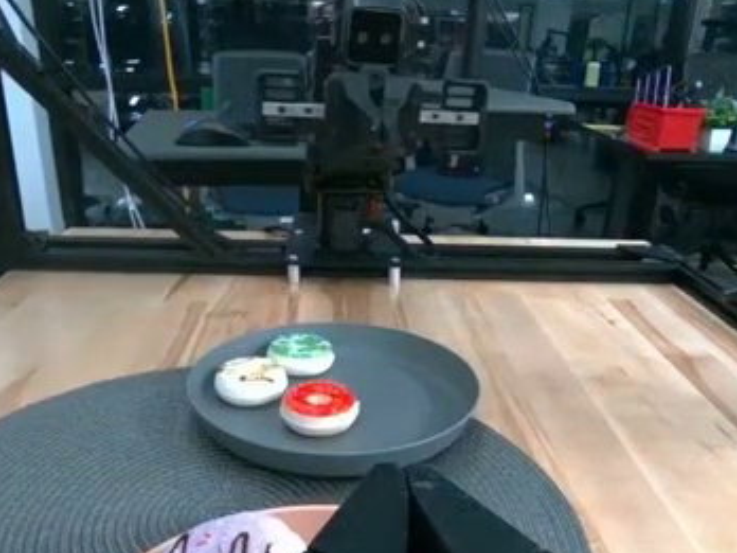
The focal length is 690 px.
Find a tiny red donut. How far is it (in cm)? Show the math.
Pixel: (316, 399)
Endpoints: (284, 399), (354, 399)
Apparent span = 354 − 284 = 70 px
Physical span ≈ 4.5 cm
Depth = focal length × physical span ÷ apparent span = 690 × 4.5 ÷ 70 = 44.4 cm
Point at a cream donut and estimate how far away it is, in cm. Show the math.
Pixel: (250, 378)
Endpoints: (214, 382), (286, 382)
Apparent span = 286 − 214 = 72 px
Physical span ≈ 4.8 cm
Depth = focal length × physical span ÷ apparent span = 690 × 4.8 ÷ 72 = 46.0 cm
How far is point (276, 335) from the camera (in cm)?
53.2
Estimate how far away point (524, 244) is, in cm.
81.9
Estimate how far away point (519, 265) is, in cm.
75.9
